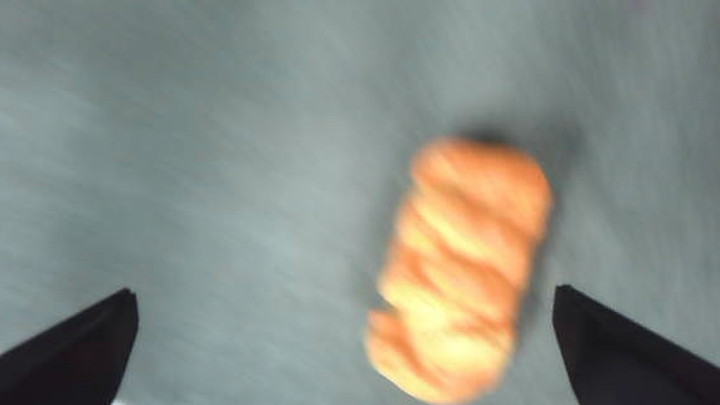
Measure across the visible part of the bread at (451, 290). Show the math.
True size ≈ 11.2 cm
Endpoints: (423, 400), (490, 145)
Apparent size = √((490 - 423)² + (400 - 145)²) = 264 px
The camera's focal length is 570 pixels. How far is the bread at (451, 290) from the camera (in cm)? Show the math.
Depth = focal length · true size / apparent size = 570 · 11.2 / 264 = 24.2 cm
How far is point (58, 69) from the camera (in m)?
0.355
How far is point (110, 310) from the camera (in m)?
0.111
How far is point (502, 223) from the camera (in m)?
0.227
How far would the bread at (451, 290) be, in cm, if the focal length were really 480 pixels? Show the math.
Depth = focal length · true size / apparent size = 480 · 11.2 / 264 = 20.4 cm
